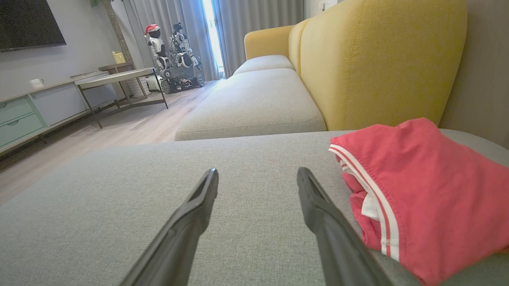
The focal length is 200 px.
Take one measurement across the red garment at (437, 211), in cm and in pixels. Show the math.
Physical size: about 17.1 cm
Edge pixels: (404, 122), (460, 269)
Size in the image = sqrt((460 - 404)^2 + (269 - 122)^2) = 157 px
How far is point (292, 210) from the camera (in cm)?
26.1
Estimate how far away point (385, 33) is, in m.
0.46
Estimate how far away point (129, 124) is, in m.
2.01
